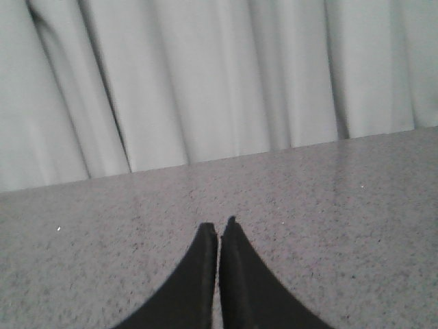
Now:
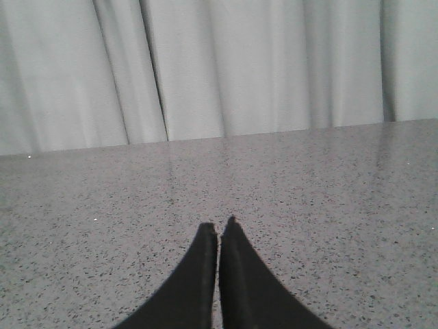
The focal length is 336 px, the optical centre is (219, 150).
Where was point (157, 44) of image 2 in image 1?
[113, 77]
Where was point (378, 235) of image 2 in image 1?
[335, 270]
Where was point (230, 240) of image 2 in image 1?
on the gripper
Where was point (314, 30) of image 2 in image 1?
[267, 57]
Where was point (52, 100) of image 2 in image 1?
[4, 139]
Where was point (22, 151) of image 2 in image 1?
out of view
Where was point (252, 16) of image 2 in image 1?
[207, 47]
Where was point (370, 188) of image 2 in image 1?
[327, 216]
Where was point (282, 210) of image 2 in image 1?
hidden
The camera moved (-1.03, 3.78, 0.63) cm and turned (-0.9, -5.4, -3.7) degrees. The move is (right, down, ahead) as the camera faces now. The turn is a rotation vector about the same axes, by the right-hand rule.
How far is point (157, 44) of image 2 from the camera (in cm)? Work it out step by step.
Same point in image 1: (113, 77)
Lens distortion: small
With the camera's turn undone = (113, 77) rotated by (0.9, 5.4, 3.7) degrees = (152, 68)
Shift in y = 68 - 44 = 24 px
Pixels from centre = 68 - 150 = -82 px
Depth = (focal length × move down - pixels from centre × move ahead) / shift = (336 × 3.78 - (-82) × 0.63) / 24 = (1270.08 - (-51.66)) / 24 = 1321.74 / 24 = 55.1 cm
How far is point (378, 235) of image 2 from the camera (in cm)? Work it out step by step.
Same point in image 1: (335, 270)
Lens distortion: small
With the camera's turn undone = (335, 270) rotated by (0.9, 5.4, 3.7) degrees = (363, 277)
Shift in y = 277 - 235 = 42 px
Pixels from centre = 277 - 150 = 127 px
Depth = (focal length × move down - pixels from centre × move ahead) / shift = (336 × 3.78 - 127 × 0.63) / 42 = (1270.08 - 80.01) / 42 = 1190.07 / 42 = 28.3 cm
